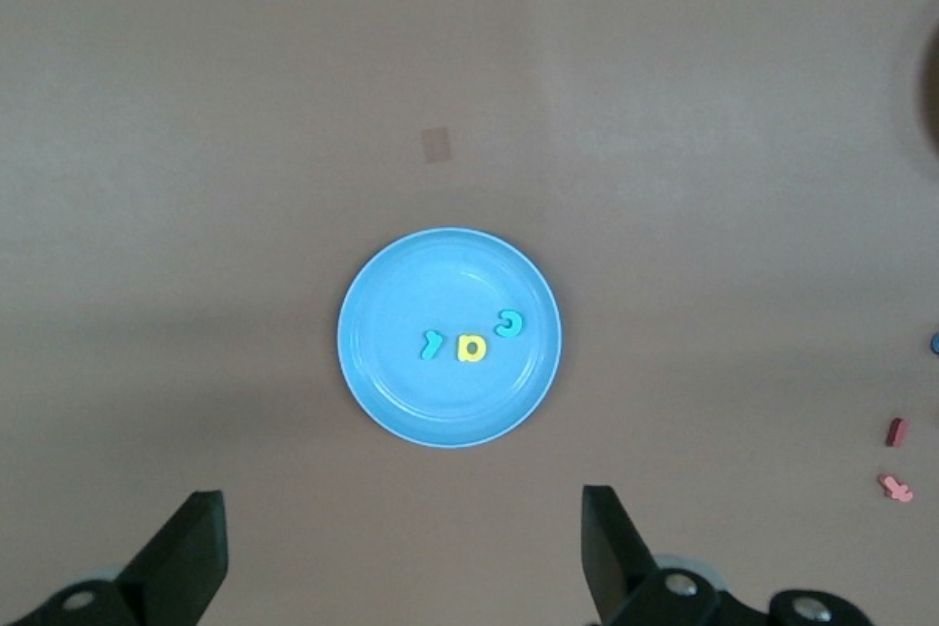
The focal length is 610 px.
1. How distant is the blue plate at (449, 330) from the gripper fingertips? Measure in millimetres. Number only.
388
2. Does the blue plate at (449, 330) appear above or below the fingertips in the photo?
above
